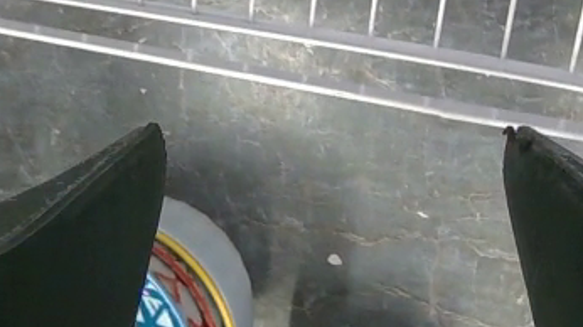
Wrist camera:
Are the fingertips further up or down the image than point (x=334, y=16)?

down

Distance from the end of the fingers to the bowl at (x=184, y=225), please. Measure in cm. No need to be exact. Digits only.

18

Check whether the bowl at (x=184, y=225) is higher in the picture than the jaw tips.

no

